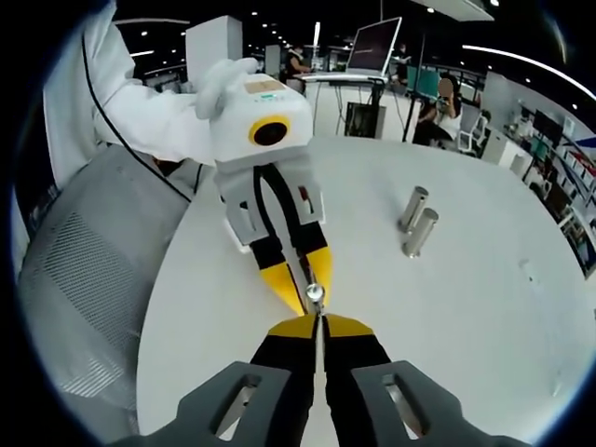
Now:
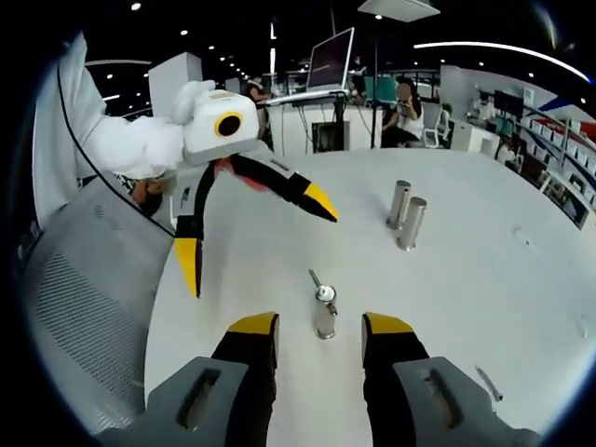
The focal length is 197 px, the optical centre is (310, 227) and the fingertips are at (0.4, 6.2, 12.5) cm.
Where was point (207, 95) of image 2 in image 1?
[243, 82]
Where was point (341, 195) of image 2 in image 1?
[360, 184]
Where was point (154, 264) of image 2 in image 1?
[168, 221]
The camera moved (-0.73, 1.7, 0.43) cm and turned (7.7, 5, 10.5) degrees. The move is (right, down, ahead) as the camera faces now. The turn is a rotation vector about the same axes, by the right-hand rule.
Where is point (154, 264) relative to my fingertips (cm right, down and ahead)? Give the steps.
In image 1: (168, 221)
Lens distortion: too large to triangulate
Estimated depth ≈ 21.5 cm
Right of the camera ≈ -22.6 cm
Down from the camera ≈ 5.3 cm
From the fingertips = (right, down, depth) - fingertips = (-22.6, 5.3, 21.5) - (0.4, 6.2, 12.5) = (-23.0, -0.9, 9.0) cm
Between the fingers? no
